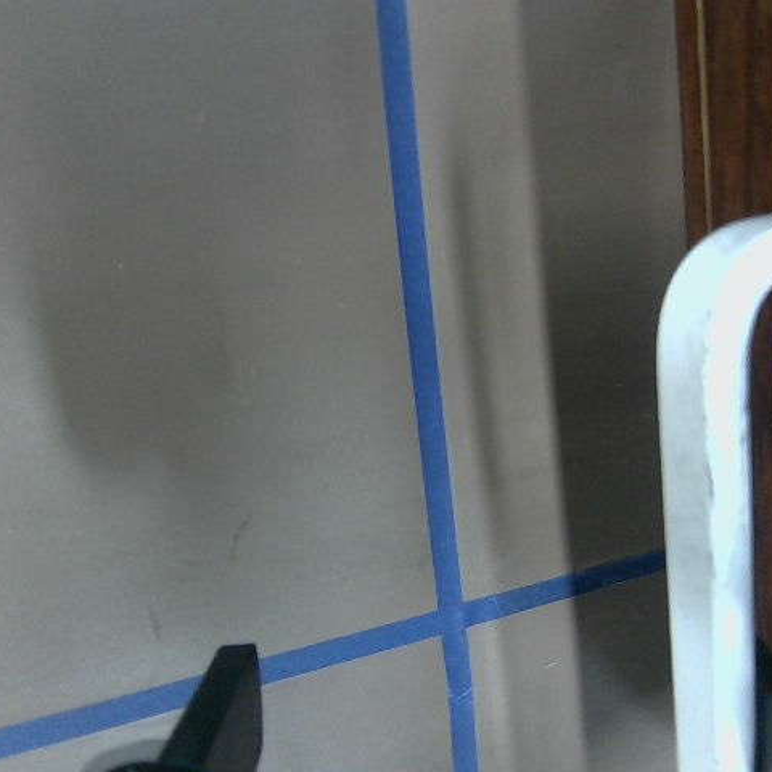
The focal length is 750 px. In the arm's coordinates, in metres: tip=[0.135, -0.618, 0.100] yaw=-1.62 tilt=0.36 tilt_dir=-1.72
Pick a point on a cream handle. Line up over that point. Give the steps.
Cream handle: pixel (706, 481)
Going straight down, the gripper lands at: (356, 515)
Gap right in the picture ≈ 0.024 m
Gap up in the picture ≈ 0.046 m
Picture right, in the arm's axes = (cos(yaw), sin(yaw)) = (cos(-1.62), sin(-1.62)) = (-0.049, -0.999)
Picture up, in the arm's axes = (-sin(yaw), cos(yaw)) = (0.999, -0.049)
Move = gap right × picture right + gap up × picture up = 0.024 × (-0.049, -0.999) + 0.046 × (0.999, -0.049) = (0.045, -0.026) m
New position = tip + move = (0.135, -0.618) + (0.045, -0.026) = (0.180, -0.644) m
Length of the move = √(0.045² + (-0.026)²) = 0.052 m
Lined up before moving (within 0.02 m)? 0.052 ≥ 0.02, so no
